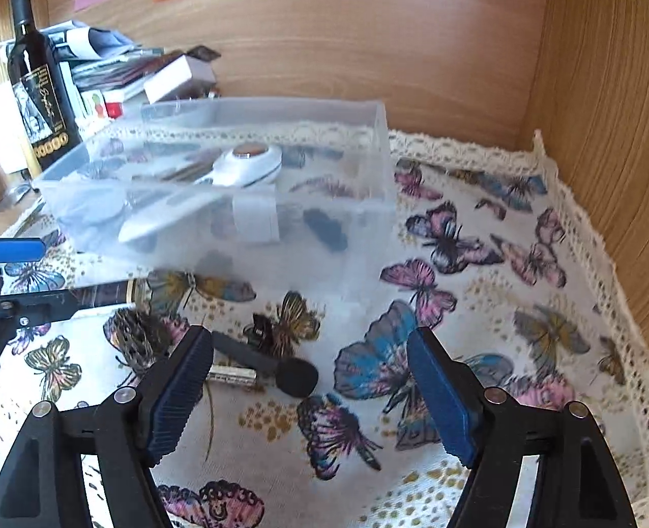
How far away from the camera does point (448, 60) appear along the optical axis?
1.014 ft

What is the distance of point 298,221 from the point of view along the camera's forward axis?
0.495ft

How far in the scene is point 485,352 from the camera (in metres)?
0.150

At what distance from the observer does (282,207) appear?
0.145 meters

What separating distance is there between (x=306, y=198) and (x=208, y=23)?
0.366m

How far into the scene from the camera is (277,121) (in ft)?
0.884

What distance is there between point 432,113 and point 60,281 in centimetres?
45.1

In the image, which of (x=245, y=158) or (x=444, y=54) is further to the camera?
(x=444, y=54)

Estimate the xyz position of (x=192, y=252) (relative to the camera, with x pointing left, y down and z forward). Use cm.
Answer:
(8.2, -0.7, 18.3)

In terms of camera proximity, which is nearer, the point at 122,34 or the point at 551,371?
the point at 551,371

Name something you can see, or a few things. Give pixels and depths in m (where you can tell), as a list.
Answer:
- clear plastic bin (358, 201)
- metal bar (233, 377): 0.145 m
- dark wine bottle (37, 89)

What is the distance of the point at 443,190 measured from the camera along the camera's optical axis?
0.280 meters

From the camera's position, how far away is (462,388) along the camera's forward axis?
0.076 m

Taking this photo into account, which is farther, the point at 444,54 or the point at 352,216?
the point at 444,54

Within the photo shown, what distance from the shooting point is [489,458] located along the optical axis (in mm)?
51

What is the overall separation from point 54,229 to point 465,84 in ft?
1.644

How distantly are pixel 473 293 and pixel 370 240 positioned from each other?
9.5 centimetres

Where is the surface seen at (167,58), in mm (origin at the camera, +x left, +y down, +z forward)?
(193, -256, 294)
